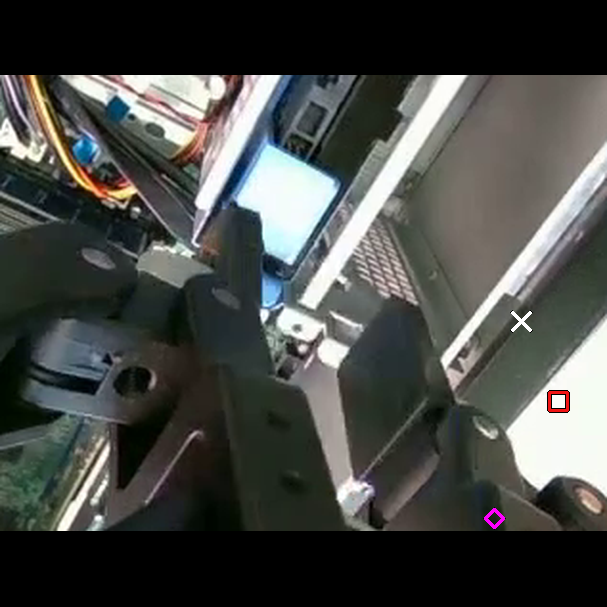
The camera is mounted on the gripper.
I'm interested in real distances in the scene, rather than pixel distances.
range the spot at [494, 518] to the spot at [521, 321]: 114 mm
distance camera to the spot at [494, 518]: 94 mm
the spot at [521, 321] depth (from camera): 201 mm
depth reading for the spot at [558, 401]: 434 mm
